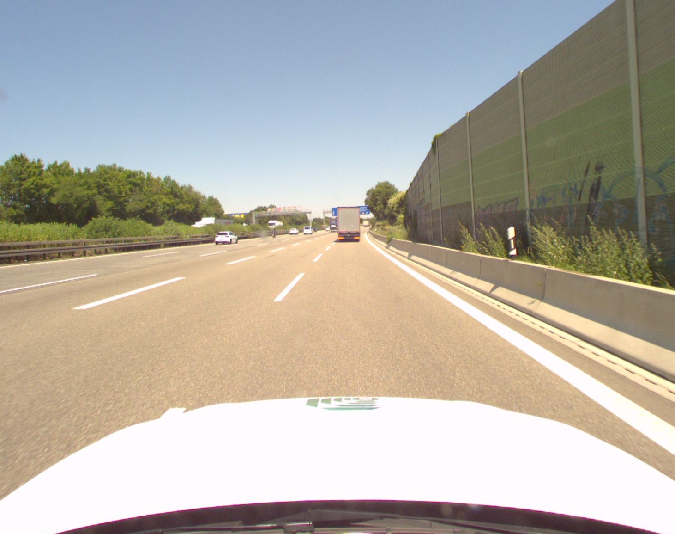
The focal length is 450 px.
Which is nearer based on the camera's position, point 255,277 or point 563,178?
point 563,178

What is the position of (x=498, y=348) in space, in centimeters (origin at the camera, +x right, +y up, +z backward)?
(203, -99, -574)

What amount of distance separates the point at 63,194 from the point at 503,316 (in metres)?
67.9

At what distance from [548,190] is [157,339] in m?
8.93

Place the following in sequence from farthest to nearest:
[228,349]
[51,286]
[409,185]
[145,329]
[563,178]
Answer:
[409,185] > [51,286] > [563,178] > [145,329] > [228,349]

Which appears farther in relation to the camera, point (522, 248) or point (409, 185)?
point (409, 185)

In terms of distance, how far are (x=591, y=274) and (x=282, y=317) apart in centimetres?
508

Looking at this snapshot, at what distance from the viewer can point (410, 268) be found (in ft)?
55.2

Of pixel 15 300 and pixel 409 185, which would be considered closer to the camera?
pixel 15 300

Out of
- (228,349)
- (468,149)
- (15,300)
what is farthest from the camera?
(468,149)

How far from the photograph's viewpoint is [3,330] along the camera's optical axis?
298 inches

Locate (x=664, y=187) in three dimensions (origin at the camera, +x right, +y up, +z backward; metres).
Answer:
(5.13, 1.24, -6.94)

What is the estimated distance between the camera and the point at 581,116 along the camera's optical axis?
29.2 feet

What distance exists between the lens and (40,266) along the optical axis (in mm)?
22647

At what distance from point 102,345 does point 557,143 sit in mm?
9715

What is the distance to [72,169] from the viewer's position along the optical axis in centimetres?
6767

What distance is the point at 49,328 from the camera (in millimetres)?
7581

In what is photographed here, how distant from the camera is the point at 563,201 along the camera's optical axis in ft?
32.2

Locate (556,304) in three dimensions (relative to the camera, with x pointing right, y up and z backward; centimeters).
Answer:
(343, -56, -711)

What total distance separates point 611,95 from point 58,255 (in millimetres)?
29638

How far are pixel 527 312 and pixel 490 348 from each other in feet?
8.32

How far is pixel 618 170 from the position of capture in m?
8.00

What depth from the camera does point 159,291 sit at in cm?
1194
